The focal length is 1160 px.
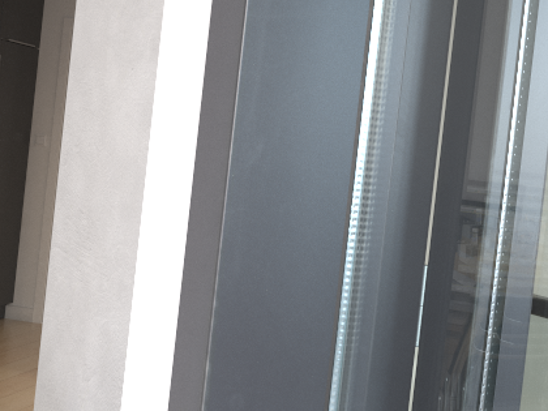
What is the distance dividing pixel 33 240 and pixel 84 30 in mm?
7162

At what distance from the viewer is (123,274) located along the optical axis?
98 cm

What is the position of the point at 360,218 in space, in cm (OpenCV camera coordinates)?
(7, 1, 98)

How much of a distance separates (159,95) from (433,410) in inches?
13.2

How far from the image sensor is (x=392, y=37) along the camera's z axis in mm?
963

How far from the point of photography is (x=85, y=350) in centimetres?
104

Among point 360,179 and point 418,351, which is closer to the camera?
point 418,351

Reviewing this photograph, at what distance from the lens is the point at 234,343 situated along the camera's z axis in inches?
37.4

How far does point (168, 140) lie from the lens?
3.17ft

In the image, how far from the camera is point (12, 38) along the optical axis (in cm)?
764

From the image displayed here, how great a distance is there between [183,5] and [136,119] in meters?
0.10

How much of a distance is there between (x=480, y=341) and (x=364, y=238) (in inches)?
6.5

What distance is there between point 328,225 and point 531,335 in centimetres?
24

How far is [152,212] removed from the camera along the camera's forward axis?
3.16ft

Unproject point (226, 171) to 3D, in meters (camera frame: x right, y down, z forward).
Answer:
(-0.04, -0.03, 0.93)

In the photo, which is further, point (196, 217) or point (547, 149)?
point (196, 217)

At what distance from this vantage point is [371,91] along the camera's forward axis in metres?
0.98

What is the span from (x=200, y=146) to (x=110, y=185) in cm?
10

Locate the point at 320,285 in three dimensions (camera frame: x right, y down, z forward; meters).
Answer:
(0.04, 0.07, 0.99)

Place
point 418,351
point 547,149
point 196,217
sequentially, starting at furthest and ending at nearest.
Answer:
1. point 196,217
2. point 418,351
3. point 547,149

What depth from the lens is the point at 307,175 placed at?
3.18ft

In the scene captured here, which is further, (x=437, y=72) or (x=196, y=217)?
(x=196, y=217)

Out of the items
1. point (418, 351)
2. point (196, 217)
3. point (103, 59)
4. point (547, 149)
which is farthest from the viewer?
point (103, 59)
